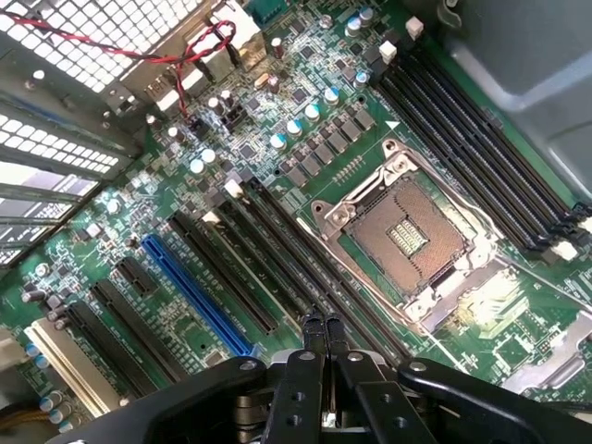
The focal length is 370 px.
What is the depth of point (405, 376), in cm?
10.1
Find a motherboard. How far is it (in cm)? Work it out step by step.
Location: (334, 178)
Edges: (70, 220), (570, 192)
Span in the image = √((570 − 70)² + (220 − 192)²) = 501 px
True span ≈ 30.0 cm
Distance = focal length × true span / span in the image = 370 × 30.0 / 501 = 22.2 cm
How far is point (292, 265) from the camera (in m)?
0.217
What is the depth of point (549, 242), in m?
0.201
